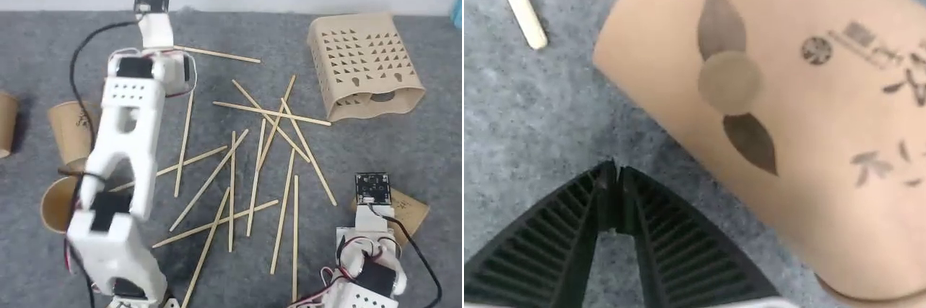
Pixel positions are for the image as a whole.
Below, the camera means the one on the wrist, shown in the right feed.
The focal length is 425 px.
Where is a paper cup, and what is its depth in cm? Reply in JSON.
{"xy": [782, 97], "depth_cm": 8.4}
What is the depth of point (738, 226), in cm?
14.1
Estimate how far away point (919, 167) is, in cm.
7.8
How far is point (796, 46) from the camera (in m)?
0.082
